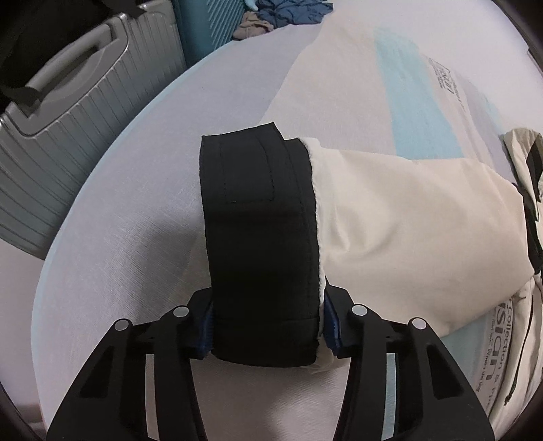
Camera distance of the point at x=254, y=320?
0.08 m.
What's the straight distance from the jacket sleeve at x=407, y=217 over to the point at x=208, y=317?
0.17 m.
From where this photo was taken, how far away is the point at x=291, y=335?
0.08 m.
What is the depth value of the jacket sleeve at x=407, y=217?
0.15 m.
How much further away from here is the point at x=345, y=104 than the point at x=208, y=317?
0.14 m.
